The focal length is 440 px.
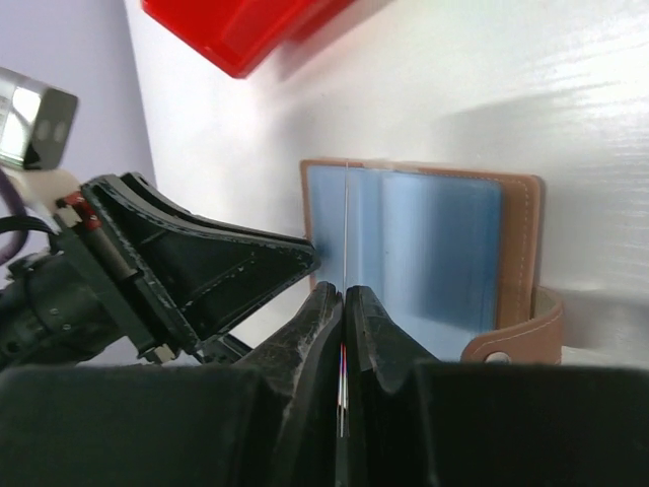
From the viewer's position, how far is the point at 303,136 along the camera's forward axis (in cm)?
28.3

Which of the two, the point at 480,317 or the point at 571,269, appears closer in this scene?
the point at 571,269

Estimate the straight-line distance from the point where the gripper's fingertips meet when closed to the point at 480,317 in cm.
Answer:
6.7

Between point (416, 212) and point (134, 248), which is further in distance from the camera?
point (134, 248)

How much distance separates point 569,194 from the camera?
0.467 feet

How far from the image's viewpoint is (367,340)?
9.3 centimetres

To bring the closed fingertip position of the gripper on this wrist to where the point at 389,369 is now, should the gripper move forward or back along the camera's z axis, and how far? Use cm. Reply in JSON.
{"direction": "back", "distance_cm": 7.4}

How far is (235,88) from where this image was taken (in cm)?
36.0

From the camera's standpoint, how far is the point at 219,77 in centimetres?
38.3

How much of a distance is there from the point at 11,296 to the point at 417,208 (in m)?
0.207

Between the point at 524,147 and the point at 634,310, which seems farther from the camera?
the point at 524,147

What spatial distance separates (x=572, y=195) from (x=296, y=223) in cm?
19.8

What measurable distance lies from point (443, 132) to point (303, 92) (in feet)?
0.390

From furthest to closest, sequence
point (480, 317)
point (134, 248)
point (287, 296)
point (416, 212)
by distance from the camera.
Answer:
point (287, 296), point (134, 248), point (416, 212), point (480, 317)

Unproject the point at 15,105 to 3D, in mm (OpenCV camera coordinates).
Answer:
(-143, -65, 211)

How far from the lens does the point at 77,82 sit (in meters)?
0.634

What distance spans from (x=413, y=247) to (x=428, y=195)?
1.07 inches

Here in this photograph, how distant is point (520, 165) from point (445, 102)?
0.145 feet

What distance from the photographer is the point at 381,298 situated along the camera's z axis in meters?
0.231

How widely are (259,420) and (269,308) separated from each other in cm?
34.6

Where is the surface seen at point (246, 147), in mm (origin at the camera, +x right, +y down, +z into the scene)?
(-62, -78, 360)

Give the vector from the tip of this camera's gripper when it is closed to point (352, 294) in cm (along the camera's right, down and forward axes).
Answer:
(0.2, -0.2, -1.6)

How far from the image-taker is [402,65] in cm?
19.8

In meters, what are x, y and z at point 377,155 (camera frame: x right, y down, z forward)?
(0.028, -0.045, 0.224)

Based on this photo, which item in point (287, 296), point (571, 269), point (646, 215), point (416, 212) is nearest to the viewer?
point (646, 215)

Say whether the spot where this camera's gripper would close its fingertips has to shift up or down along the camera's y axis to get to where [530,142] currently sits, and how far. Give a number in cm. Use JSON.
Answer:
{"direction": "up", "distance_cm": 5.4}

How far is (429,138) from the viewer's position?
192mm
